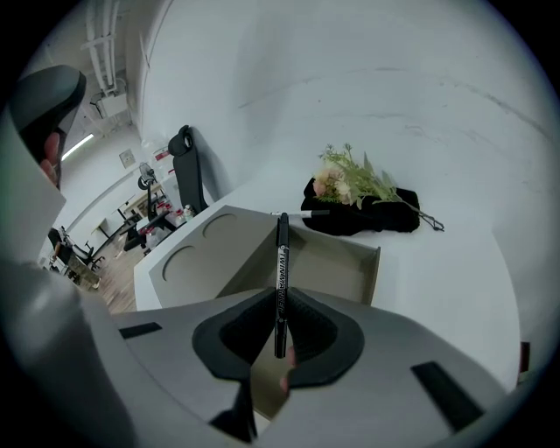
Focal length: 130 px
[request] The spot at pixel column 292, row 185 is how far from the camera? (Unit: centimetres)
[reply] 45.2 centimetres
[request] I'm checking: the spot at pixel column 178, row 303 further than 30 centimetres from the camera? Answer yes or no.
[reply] no
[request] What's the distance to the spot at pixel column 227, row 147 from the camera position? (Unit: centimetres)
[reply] 61.0 centimetres
